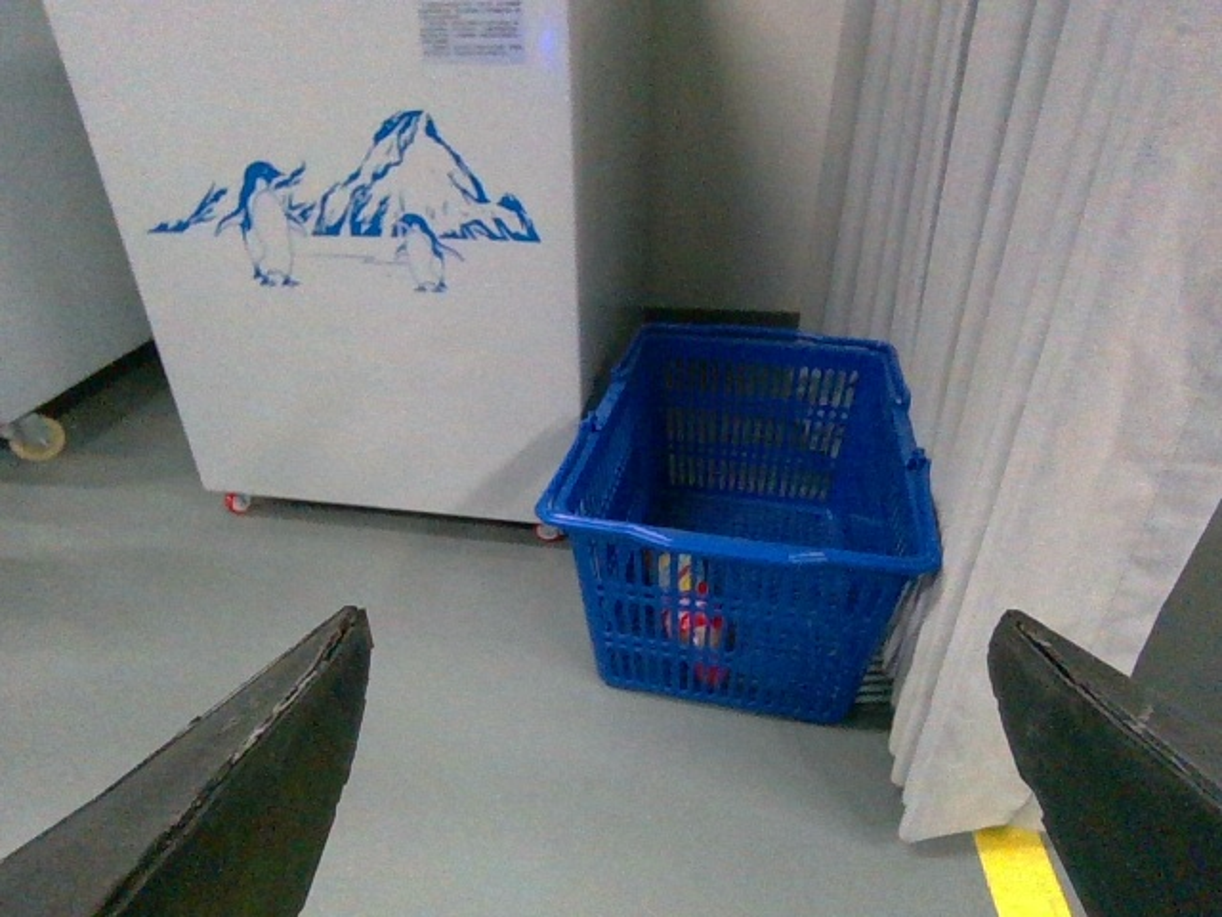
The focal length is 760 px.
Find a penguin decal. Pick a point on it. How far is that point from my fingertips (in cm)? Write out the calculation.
Where the fingertips would meet: at (671, 638), depth ≈ 10.0 cm
Penguin decal: at (264, 218), depth ≈ 78.5 cm
Ahead = object depth − fingertip depth = 78.5 − 10.0 = 68.5 cm
Right of the fingertips ≈ -36.9 cm
Down from the fingertips ≈ -28.2 cm
Distance = √(ahead² + right² + down²) = √(68.5² + (-36.9)² + (-28.2)²) = 82.8 cm
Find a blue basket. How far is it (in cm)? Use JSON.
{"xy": [739, 501], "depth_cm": 105.9}
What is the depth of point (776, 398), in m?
0.987
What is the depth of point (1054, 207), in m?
0.445
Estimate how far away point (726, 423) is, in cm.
102.1
